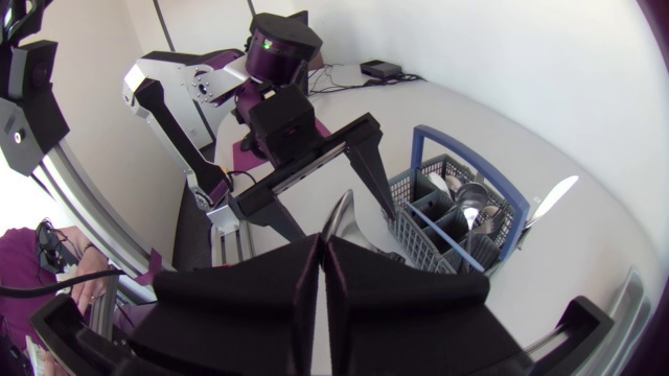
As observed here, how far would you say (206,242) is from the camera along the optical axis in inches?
60.72

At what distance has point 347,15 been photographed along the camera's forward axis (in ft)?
4.340

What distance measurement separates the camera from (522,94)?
535 millimetres

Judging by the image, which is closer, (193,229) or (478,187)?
(478,187)

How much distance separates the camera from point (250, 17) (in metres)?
2.199

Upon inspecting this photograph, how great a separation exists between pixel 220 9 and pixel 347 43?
172.7cm

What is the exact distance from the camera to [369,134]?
21.3 cm

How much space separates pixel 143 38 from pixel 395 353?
3.252 m

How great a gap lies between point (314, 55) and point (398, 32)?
106.6 cm

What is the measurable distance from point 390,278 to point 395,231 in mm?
382

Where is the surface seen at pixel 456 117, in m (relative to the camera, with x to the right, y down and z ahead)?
(0.445, -0.199, 0.703)

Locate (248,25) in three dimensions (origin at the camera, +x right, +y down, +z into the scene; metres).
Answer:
(-0.888, -1.745, 2.250)

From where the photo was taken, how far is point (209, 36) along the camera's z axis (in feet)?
7.077

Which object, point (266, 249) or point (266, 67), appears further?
point (266, 249)

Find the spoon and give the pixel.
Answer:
(342,213)

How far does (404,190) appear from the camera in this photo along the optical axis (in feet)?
1.367

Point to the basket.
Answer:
(439, 213)

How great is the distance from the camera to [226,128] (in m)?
1.107

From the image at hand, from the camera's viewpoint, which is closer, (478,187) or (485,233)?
(478,187)
